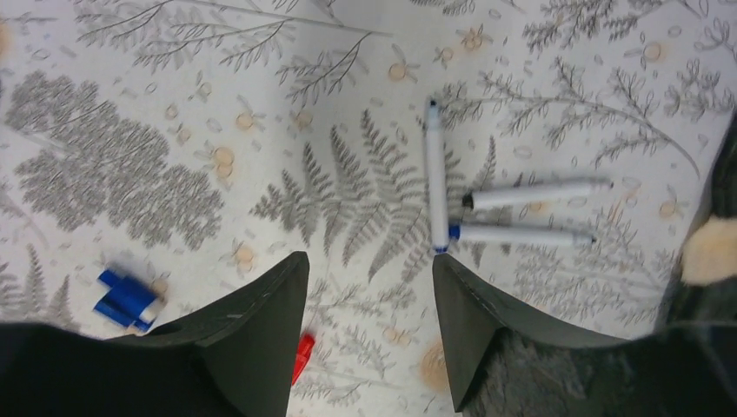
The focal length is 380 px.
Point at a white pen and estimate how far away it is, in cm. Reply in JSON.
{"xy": [480, 200], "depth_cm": 21.1}
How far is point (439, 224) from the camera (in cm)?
21.7
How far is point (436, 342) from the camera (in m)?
0.245
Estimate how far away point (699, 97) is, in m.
0.202
